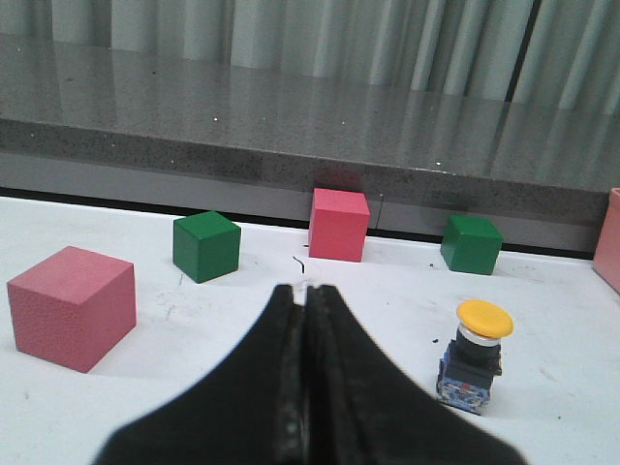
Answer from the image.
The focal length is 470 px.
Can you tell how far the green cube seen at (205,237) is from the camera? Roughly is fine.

Approx. 44 cm.

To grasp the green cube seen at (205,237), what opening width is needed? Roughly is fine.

Approx. 6 cm.

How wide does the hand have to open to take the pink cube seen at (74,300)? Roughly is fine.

Approx. 9 cm.

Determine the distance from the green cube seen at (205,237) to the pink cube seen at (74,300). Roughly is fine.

Approx. 14 cm.

